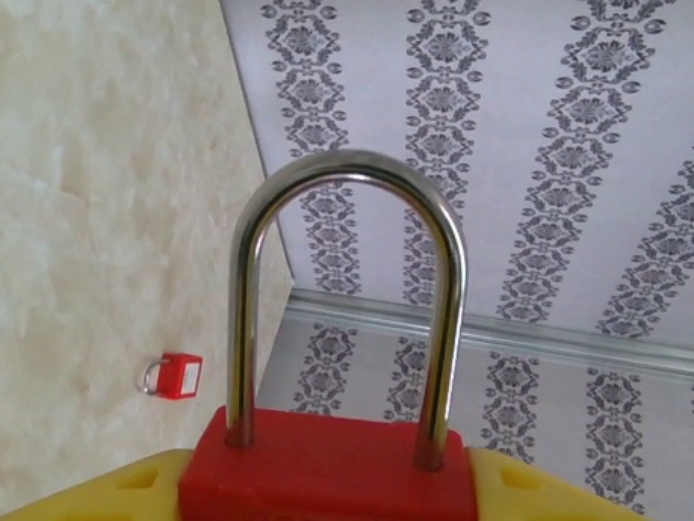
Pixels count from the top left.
Q: Find the distance between the patterned wall at (572, 86) and the shackle at (345, 301).
A: 0.477 m
B: 0.905 m
A: A
Q: What's the extra depth of the shackle at (345, 301) beyond the patterned wall at (572, 86)?
A: 0.582 m
B: 0.236 m
C: 0.371 m
A: C
Q: Please estimate how far point (224, 104) lies from point (563, 500).
A: 1.987 m
B: 1.042 m
C: 0.546 m
D: 0.286 m
A: C
